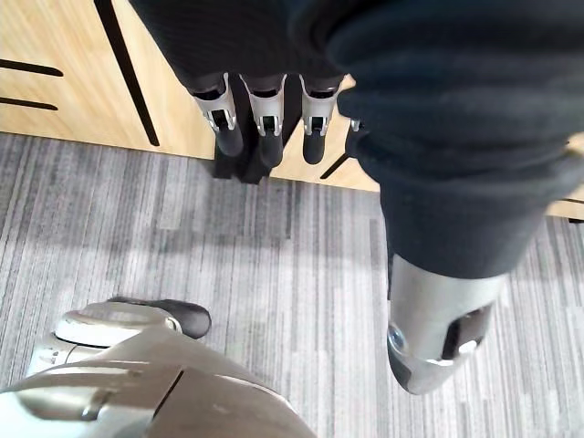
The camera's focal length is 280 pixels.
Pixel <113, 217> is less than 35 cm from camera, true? No
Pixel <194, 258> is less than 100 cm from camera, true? Yes
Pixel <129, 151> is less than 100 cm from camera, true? Yes
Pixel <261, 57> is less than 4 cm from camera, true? No
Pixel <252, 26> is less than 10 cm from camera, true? Yes
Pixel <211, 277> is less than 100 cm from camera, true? Yes
